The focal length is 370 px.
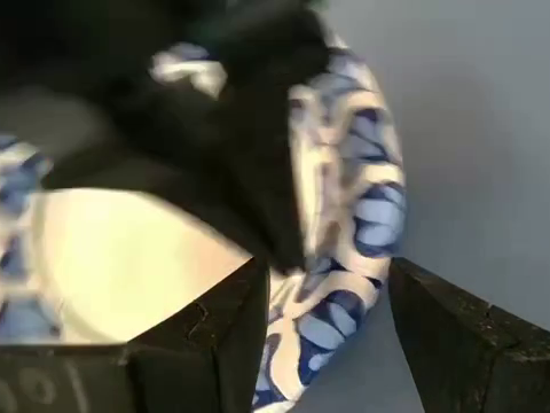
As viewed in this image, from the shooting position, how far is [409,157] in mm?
149

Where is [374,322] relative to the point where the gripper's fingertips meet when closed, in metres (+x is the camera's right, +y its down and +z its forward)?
(0.018, 0.022, 0.020)

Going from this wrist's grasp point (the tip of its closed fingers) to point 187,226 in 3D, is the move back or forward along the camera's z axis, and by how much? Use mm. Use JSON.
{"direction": "forward", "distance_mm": 50}

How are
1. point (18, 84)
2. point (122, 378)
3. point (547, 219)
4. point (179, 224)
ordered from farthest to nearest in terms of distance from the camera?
point (179, 224)
point (547, 219)
point (18, 84)
point (122, 378)

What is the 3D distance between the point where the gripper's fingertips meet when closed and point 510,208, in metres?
0.064

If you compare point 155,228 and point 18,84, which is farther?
point 155,228

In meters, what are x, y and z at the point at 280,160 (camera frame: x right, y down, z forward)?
(0.002, -0.013, 0.102)

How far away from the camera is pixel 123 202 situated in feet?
0.556

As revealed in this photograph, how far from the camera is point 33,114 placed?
0.073 meters

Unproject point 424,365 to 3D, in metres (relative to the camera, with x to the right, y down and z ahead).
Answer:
(0.033, 0.035, 0.081)

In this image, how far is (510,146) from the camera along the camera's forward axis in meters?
0.127

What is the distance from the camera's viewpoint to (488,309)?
7.0cm

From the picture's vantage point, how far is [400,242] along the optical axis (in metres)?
0.135

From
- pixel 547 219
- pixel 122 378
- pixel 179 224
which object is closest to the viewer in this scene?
pixel 122 378

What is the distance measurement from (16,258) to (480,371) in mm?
190

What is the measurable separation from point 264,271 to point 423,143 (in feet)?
0.302

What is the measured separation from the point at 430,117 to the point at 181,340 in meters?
0.134

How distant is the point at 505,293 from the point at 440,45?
0.116 metres

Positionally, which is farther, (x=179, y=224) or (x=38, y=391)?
(x=179, y=224)

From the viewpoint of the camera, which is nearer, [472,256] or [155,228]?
[472,256]

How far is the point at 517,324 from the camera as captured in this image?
0.209 feet

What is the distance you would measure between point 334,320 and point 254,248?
0.032 m

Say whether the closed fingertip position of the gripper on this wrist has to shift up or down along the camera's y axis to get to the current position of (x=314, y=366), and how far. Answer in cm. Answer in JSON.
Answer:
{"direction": "down", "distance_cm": 2.7}

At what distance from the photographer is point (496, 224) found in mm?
118

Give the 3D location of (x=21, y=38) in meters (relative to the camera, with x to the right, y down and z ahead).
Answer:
(-0.045, -0.030, 0.069)

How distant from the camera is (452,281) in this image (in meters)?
0.119

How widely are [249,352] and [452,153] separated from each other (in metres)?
0.108
